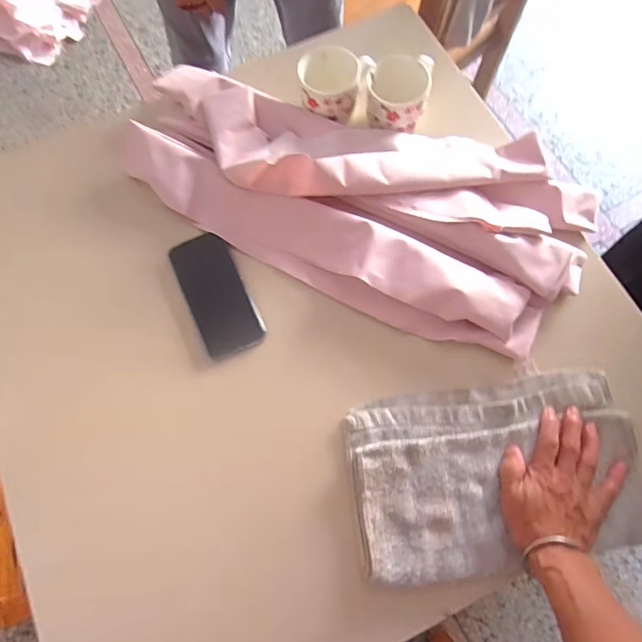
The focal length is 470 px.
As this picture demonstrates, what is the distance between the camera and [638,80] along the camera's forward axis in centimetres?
157.0

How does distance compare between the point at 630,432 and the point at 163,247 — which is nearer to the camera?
the point at 630,432

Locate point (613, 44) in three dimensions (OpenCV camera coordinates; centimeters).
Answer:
(101.9, -96.2, 163.9)

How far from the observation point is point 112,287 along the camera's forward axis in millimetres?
614

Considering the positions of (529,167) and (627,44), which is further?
(627,44)

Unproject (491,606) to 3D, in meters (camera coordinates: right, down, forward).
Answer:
(0.390, 0.654, 1.078)

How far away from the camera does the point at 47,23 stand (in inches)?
59.97

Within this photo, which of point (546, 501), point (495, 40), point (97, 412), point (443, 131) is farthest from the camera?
point (495, 40)

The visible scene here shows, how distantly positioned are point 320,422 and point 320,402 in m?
0.024

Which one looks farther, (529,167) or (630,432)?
(529,167)

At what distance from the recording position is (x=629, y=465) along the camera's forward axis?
0.518 meters

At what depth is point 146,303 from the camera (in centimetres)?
61.3

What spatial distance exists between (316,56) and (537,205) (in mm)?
364

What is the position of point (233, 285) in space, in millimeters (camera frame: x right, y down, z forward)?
(-114, -46, 612)

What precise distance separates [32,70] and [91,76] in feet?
0.598

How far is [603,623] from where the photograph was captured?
36.8 cm

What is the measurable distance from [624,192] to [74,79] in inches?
68.46

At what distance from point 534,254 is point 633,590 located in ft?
3.213

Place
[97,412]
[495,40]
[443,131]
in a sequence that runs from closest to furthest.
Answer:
1. [97,412]
2. [443,131]
3. [495,40]

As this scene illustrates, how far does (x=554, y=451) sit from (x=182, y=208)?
546 millimetres

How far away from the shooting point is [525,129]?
4.785ft

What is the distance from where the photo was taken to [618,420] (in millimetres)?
535

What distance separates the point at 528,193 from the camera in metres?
0.640
